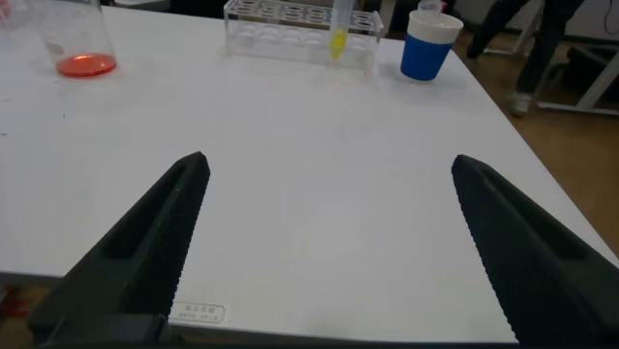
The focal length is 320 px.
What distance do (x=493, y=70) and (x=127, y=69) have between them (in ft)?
8.937

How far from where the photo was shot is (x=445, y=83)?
1.678 feet

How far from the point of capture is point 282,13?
19.92 inches

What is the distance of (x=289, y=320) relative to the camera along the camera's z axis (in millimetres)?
212

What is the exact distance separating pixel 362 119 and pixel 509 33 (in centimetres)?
376.1

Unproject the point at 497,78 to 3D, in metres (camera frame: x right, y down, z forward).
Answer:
(1.413, -0.718, 2.368)

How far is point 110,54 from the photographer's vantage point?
0.429 metres

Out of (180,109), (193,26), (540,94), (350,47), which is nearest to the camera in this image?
(180,109)

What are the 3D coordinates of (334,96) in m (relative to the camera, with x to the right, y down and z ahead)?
(0.035, -0.109, 0.446)

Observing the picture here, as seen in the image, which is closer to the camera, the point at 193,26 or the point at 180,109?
the point at 180,109

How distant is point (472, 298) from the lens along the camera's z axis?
238mm

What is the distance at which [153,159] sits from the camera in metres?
0.317

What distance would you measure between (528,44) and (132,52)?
361.3 centimetres

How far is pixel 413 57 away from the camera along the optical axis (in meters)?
0.481

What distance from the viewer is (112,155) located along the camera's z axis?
0.314 metres

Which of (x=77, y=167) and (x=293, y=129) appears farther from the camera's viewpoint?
(x=293, y=129)

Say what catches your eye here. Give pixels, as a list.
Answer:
- beaker (80,38)

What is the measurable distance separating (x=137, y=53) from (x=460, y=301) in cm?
53.8
